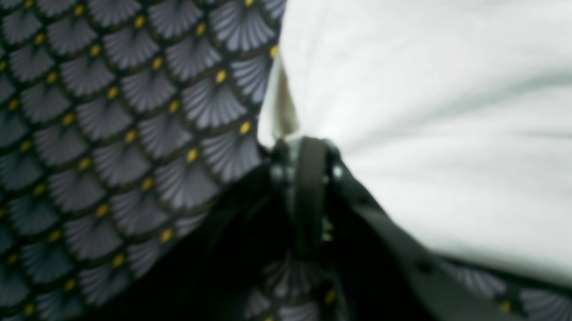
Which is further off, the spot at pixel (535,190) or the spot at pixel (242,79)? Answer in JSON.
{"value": "spot at pixel (242,79)"}
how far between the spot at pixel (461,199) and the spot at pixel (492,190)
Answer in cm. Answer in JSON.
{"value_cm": 1.1}
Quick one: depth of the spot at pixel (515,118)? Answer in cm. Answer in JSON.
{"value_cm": 10.6}
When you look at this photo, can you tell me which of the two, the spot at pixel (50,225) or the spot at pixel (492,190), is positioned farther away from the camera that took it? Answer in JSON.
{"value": "spot at pixel (50,225)"}
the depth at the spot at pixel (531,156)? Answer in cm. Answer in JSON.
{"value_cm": 10.2}
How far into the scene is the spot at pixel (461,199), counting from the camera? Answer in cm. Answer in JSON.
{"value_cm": 10.5}
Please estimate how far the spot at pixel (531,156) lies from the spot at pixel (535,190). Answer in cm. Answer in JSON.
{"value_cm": 1.3}
